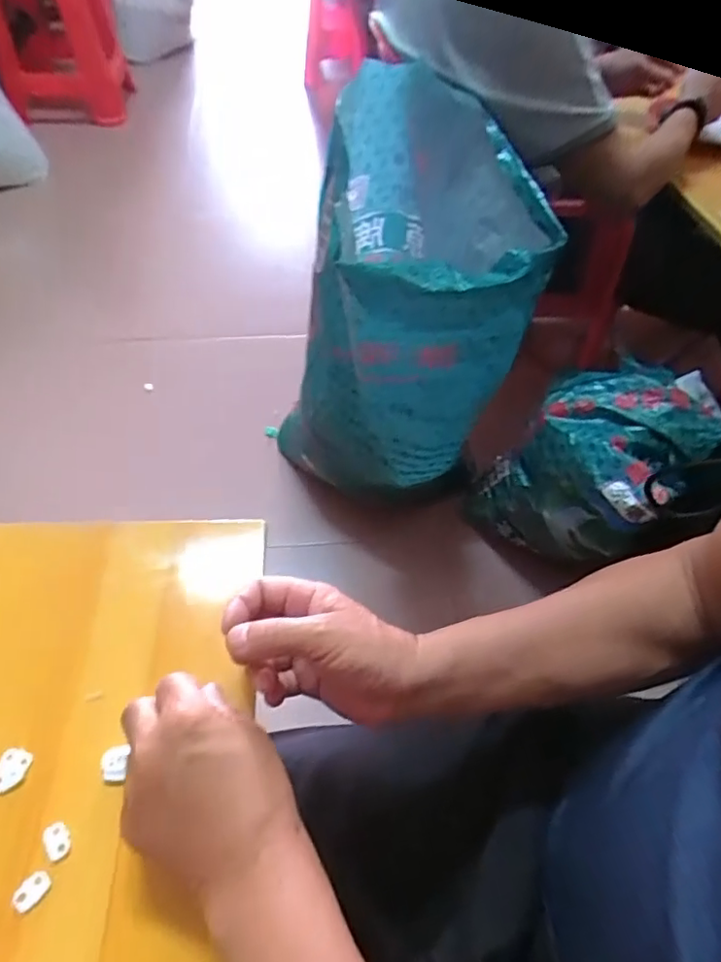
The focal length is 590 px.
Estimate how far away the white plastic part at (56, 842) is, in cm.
34.9
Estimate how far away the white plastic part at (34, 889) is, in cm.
33.4
